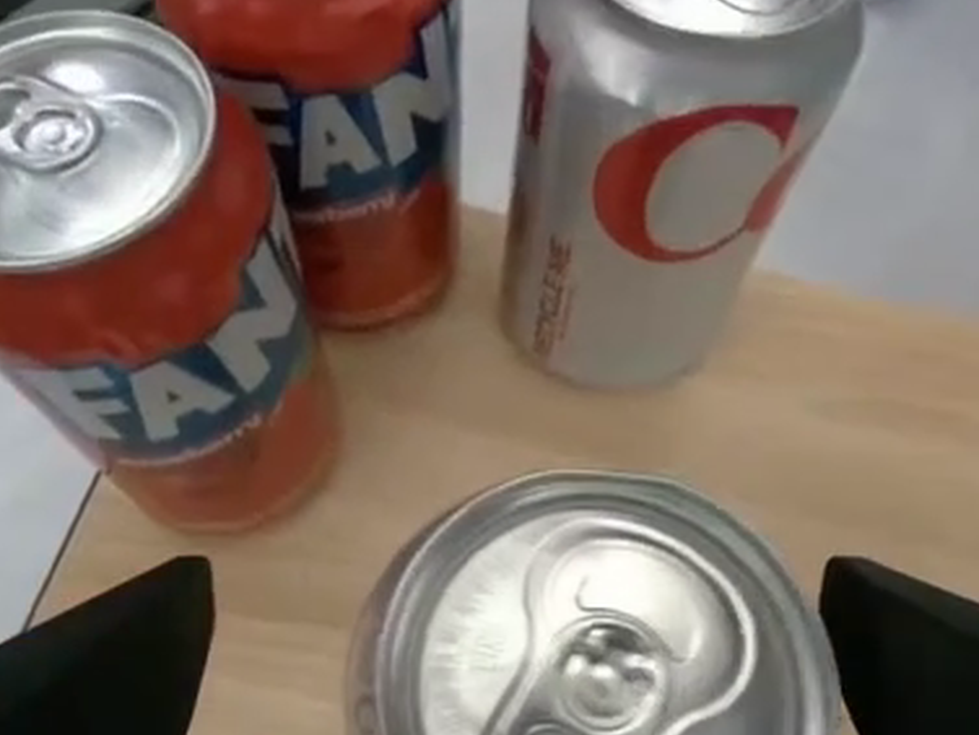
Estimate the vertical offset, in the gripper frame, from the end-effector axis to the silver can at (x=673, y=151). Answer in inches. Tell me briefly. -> The gripper should go 2.1 inches up.
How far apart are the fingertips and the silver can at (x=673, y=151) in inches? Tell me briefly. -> The fingertips are 3.7 inches from the silver can at (x=673, y=151).
